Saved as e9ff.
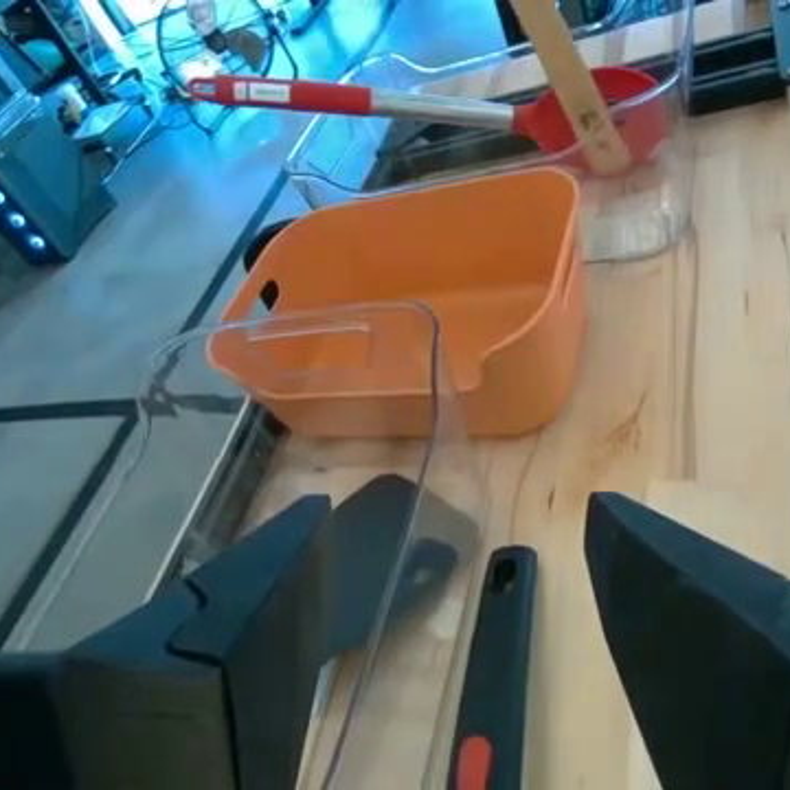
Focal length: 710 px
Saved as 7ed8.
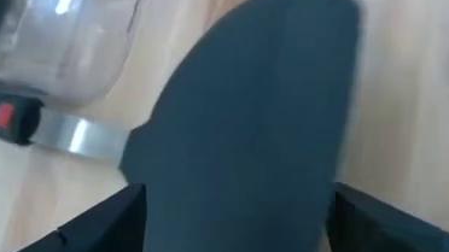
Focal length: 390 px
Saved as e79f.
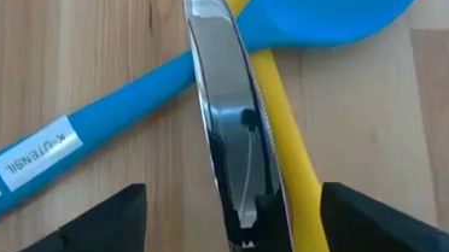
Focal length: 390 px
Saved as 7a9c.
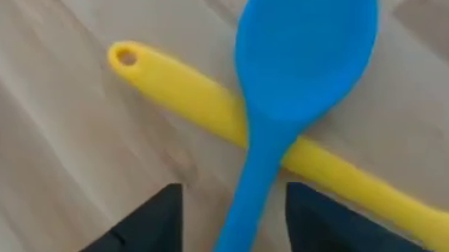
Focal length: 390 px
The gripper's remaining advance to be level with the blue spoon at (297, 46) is 3 centimeters.
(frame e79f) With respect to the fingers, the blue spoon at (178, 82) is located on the left.
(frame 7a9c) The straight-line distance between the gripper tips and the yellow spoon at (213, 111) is 4 centimeters.
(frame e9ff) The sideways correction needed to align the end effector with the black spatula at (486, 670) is 2 centimeters to the right.
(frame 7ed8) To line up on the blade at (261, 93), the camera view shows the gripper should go up.
